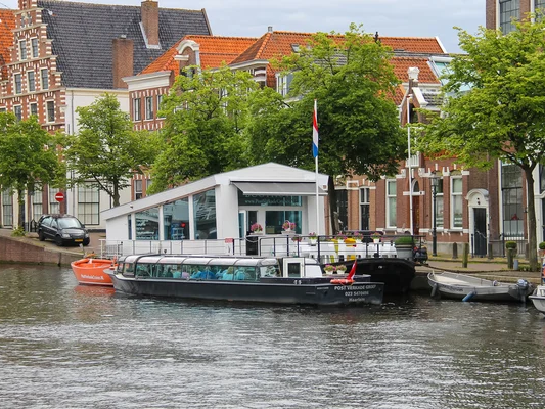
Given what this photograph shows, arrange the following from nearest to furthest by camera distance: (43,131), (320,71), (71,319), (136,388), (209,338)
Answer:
(136,388) → (209,338) → (71,319) → (320,71) → (43,131)

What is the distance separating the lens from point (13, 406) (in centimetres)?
2273

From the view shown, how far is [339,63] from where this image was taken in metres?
62.1

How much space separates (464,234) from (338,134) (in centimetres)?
949

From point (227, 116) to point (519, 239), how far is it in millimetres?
18494

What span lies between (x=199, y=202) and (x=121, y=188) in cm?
2993

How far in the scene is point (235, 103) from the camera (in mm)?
60994

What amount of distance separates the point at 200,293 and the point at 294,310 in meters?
5.41

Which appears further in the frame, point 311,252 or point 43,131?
point 43,131

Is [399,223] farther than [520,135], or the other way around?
[399,223]

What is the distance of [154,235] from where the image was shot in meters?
49.5

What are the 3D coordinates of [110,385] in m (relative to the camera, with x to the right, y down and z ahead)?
(-3.44, 3.86, 24.83)

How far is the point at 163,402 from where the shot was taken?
2302 cm

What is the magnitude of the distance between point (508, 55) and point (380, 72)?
34.3ft

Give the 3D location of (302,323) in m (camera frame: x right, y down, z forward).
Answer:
(0.89, 3.58, 35.03)

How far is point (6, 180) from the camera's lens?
76135 millimetres

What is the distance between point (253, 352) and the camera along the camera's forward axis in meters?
29.3

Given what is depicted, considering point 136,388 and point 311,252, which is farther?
point 311,252

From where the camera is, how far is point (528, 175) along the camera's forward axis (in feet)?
142

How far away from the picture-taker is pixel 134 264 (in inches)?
1825

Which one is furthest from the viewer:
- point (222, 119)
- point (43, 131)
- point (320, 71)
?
point (43, 131)

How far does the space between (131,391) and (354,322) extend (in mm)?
12340

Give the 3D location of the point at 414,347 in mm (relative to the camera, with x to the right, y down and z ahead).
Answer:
(3637, 3650, 29871)
